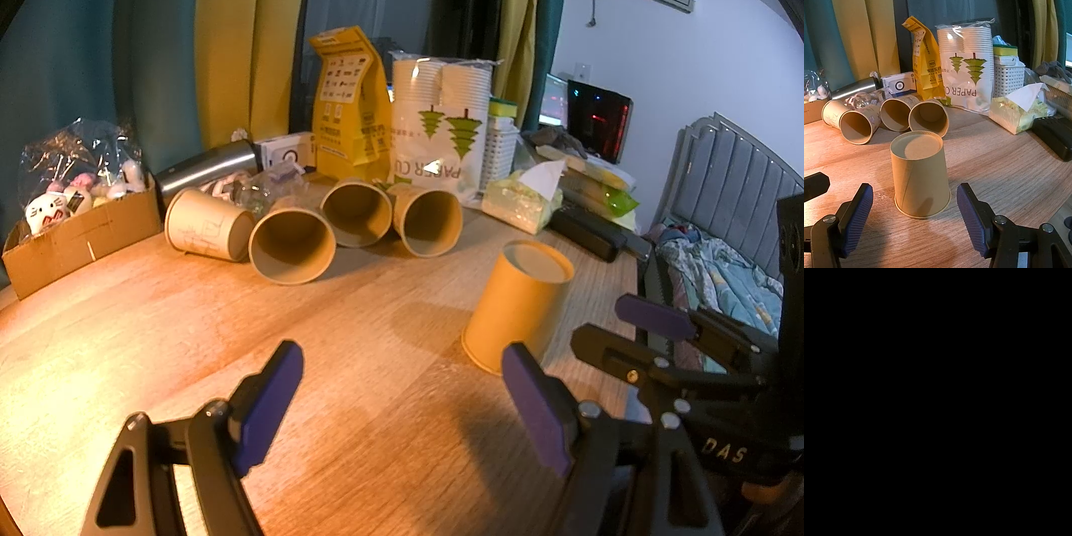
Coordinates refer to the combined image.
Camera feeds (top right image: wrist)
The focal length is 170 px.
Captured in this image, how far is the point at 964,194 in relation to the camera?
0.107 metres

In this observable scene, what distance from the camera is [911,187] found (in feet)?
0.509

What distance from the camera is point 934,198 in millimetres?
167

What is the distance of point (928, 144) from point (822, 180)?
105mm

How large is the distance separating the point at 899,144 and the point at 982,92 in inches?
11.27

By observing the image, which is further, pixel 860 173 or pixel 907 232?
pixel 860 173

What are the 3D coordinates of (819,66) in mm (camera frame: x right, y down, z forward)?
(-390, -239, 440)

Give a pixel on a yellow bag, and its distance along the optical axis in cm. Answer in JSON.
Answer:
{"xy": [925, 61], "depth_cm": 46.3}

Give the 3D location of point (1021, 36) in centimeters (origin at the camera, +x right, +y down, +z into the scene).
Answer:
(58.7, -65.2, 90.7)

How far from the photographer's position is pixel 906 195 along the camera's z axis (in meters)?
0.161

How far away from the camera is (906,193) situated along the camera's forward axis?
0.160 meters

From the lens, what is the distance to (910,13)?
0.578 metres

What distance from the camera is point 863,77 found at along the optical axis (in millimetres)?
525

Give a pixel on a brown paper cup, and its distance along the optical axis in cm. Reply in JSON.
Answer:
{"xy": [920, 178], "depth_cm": 15.1}

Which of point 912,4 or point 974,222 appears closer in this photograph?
point 974,222

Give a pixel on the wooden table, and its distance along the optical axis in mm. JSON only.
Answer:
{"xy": [1013, 169], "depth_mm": 234}

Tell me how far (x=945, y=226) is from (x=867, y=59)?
1.762 feet

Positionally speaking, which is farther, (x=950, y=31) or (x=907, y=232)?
(x=950, y=31)

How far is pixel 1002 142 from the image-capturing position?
29.9cm

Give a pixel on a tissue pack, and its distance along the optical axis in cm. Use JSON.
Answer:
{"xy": [1019, 109], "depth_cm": 30.5}

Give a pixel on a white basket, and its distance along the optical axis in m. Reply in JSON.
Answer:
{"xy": [1008, 76], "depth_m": 0.387}

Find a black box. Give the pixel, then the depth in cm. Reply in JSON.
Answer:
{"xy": [1061, 137], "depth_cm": 24.6}

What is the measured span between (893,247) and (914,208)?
1.87 inches
